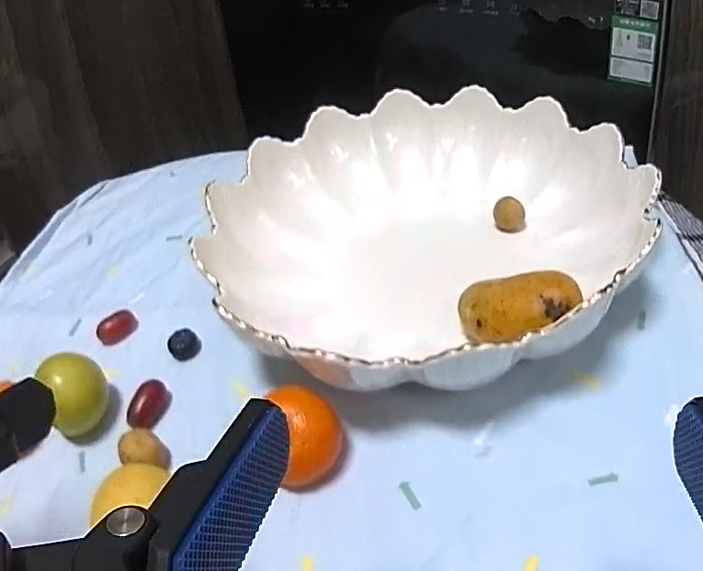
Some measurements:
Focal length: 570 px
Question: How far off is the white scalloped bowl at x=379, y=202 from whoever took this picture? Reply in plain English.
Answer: I'd estimate 0.430 m.

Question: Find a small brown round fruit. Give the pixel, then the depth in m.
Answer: x=507, y=215, 0.375 m

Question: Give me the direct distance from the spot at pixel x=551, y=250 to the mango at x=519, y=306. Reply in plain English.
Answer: ~0.108 m

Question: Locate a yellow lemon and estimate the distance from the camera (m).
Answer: x=130, y=492, 0.223 m

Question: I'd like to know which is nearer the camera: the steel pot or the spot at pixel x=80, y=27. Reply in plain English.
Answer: This image doesn't seem to have a steel pot in it.

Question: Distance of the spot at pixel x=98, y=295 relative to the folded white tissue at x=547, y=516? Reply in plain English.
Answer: I can't see the folded white tissue here.

